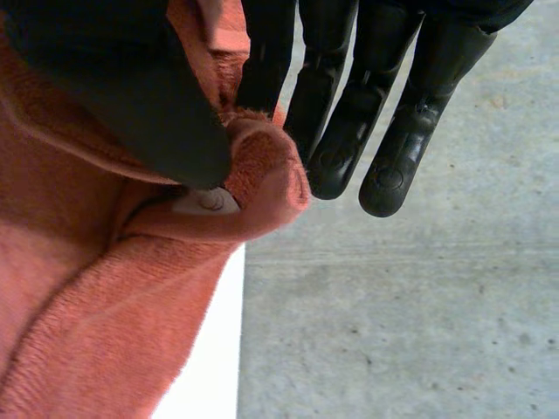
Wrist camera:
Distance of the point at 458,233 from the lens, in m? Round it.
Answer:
Roughly 0.48 m from the viewpoint.
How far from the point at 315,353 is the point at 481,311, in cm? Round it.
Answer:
approx 22 cm
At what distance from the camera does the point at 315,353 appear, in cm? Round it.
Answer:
It's roughly 45 cm from the lens.
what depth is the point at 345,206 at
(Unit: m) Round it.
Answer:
Approximately 0.53 m.
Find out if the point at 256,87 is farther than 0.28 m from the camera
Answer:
Nope.
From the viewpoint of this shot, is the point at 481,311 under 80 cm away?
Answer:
Yep.
